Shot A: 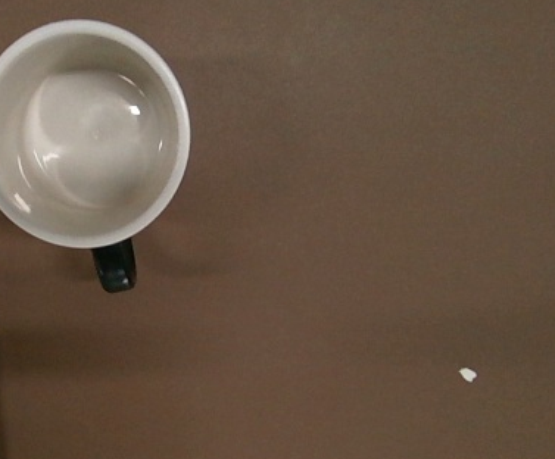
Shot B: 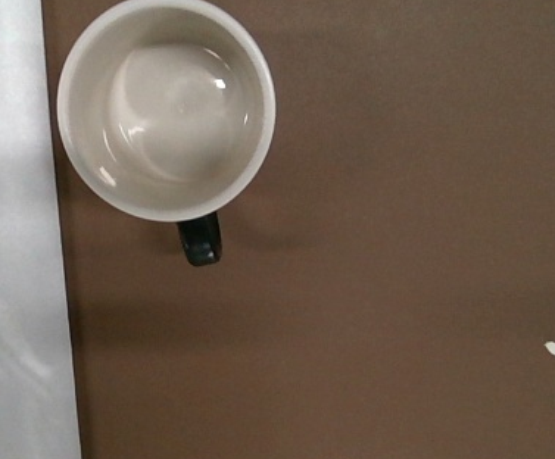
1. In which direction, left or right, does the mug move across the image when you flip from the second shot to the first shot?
left
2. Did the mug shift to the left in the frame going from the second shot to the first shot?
yes
